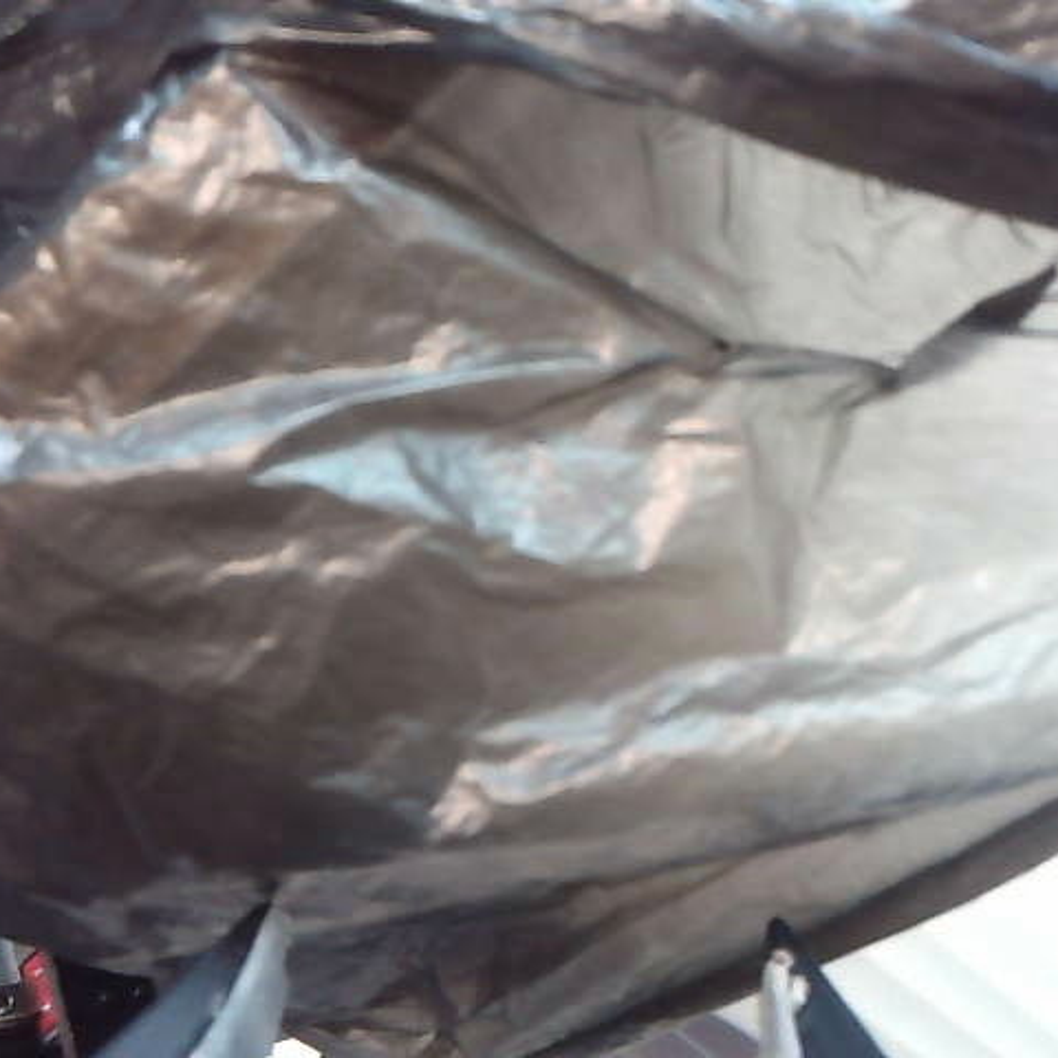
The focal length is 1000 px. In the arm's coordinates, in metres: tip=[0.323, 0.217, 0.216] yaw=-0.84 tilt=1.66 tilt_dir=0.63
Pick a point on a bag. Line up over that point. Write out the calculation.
Bag: at (558, 488)
Where the gripper would land: (518, 916)
Gap right in the picture ≈ 0.033 m
Gap up in the picture ≈ 0.004 m
Picture right, in the arm's axes = (cos(yaw), sin(yaw)) = (cos(-0.84), sin(-0.84)) = (0.667, -0.745)
Picture up, in the arm's axes = (-sin(yaw), cos(yaw)) = (0.745, 0.667)
Move = gap right × picture right + gap up × picture up = 0.033 × (0.667, -0.745) + 0.004 × (0.745, 0.667) = (0.025, -0.022) m
Target = tip + move = (0.323, 0.217) + (0.025, -0.022) = (0.348, 0.195) m
Distance to move = √(0.025² + (-0.022)²) = 0.033 m
Lined up to begin with (within 0.02 m)? 0.033 ≥ 0.02, so no
